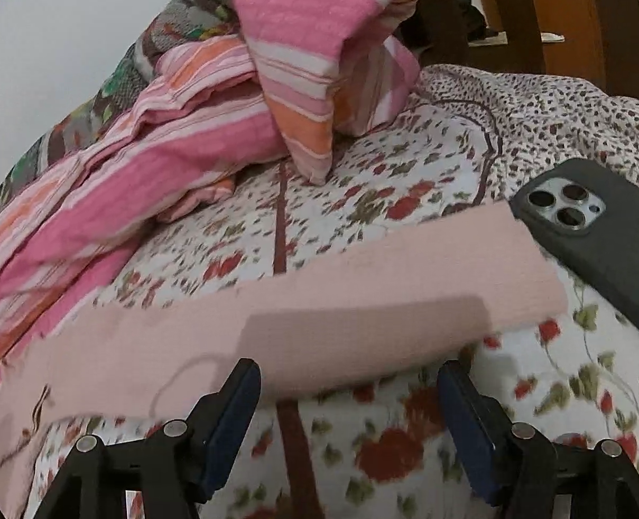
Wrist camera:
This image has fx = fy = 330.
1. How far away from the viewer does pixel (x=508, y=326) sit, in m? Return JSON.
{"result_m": 0.104}
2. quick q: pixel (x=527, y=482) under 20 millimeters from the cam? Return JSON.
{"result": false}
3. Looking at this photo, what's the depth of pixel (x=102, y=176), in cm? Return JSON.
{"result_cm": 36.0}
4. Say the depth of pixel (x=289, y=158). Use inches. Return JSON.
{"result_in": 16.6}
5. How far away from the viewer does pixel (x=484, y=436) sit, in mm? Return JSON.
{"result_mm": 64}
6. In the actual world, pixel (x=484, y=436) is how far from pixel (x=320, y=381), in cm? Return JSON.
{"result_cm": 7.1}
